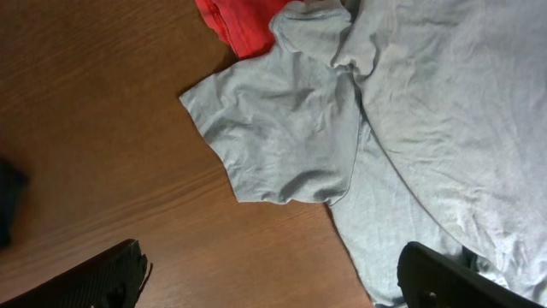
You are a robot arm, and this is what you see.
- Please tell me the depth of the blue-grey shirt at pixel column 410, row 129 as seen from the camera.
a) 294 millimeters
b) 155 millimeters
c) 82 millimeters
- a
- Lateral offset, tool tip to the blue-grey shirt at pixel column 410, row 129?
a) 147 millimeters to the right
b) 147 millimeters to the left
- a
